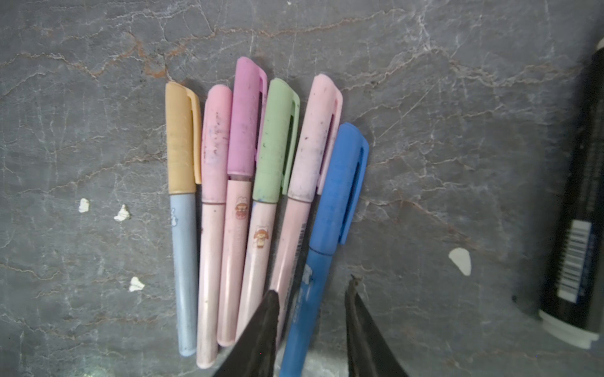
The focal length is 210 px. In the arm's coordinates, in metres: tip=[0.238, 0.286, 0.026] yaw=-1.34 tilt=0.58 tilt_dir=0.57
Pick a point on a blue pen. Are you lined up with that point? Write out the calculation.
Blue pen: at (326, 235)
Going straight down, the gripper lands at: (310, 296)
Offset right in the image ≈ 0.007 m
Offset up in the image ≈ 0.027 m
Image right, in the arm's axes = (cos(yaw), sin(yaw)) = (cos(-1.34), sin(-1.34)) = (0.229, -0.973)
Image up, in the arm's axes = (-sin(yaw), cos(yaw)) = (0.973, 0.229)
Move = offset right * image right + offset up * image up = 0.007 * (0.229, -0.973) + 0.027 * (0.973, 0.229) = (0.028, -0.001) m
Goal = tip + move = (0.238, 0.286) + (0.028, -0.001) = (0.266, 0.285) m
Length of the move = sqrt(0.028^2 + (-0.001)^2) = 0.028 m
Lined up (within 0.02 m)? 0.028 >= 0.02, so no
